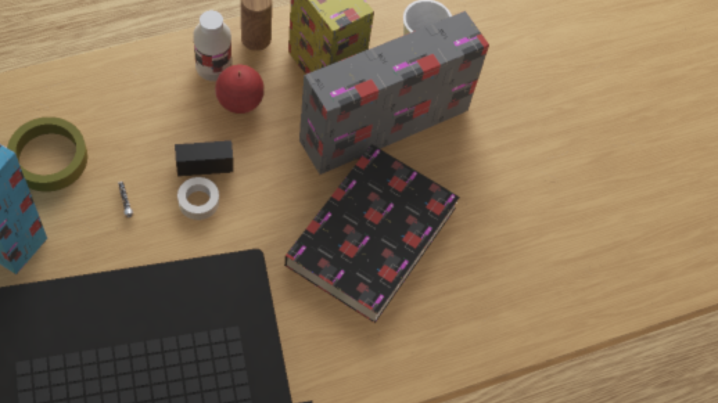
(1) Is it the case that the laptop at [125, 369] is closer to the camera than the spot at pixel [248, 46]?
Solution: yes
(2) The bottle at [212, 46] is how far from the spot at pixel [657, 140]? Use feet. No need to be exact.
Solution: 2 feet
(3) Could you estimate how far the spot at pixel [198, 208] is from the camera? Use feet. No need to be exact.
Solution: 4 feet
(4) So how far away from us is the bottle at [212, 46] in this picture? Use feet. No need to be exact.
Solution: 5 feet
